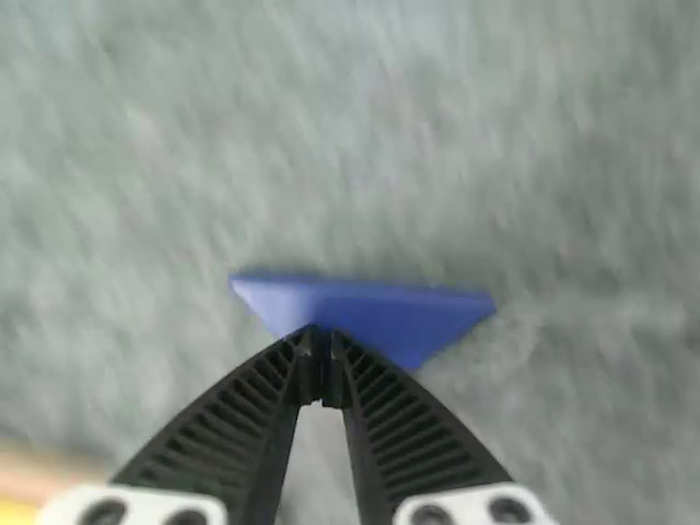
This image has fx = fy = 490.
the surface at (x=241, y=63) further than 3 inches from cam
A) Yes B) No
A) Yes

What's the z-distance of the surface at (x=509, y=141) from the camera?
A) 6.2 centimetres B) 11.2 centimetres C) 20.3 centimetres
B) 11.2 centimetres

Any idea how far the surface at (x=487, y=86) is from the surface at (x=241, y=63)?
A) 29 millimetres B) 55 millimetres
B) 55 millimetres

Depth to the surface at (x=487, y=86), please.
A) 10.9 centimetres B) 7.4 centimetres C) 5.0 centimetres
A) 10.9 centimetres

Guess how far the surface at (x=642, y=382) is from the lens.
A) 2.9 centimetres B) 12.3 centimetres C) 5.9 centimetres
B) 12.3 centimetres

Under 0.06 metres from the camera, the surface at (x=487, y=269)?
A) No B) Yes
A) No

